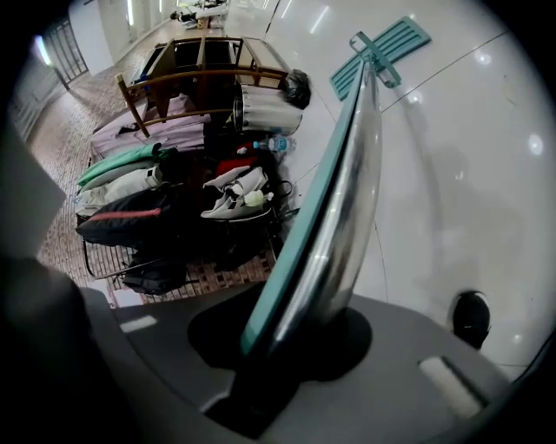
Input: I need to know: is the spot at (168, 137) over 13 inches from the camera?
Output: Yes
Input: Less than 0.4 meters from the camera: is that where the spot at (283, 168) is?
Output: No
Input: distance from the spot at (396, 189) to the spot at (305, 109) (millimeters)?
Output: 525
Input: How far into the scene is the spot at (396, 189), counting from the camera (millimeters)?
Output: 300
